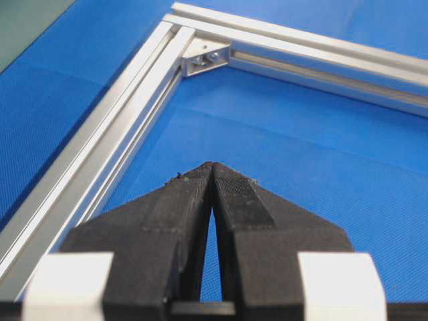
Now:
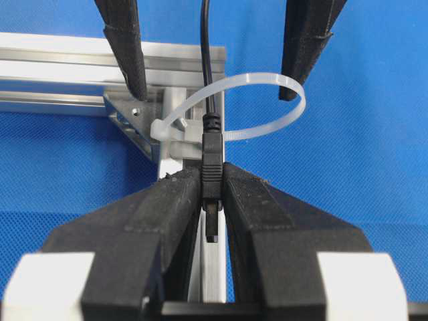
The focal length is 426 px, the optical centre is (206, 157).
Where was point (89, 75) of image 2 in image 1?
out of view
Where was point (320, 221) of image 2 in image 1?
on the gripper
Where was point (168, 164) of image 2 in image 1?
out of view
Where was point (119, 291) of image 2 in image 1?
on the gripper
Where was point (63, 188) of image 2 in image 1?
[424, 159]
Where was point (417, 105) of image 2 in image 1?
out of view
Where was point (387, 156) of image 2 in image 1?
out of view
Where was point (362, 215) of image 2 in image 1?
out of view
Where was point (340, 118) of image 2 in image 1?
out of view
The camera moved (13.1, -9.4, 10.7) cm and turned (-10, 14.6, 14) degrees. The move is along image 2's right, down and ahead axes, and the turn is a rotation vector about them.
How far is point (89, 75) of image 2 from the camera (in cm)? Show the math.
In image 1: out of view, so can't triangulate
Depth by eye ≈ 20.5 cm
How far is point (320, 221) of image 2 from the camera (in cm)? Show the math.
In image 1: it moves with the camera, so can't triangulate
Depth by eye ≈ 8.0 cm
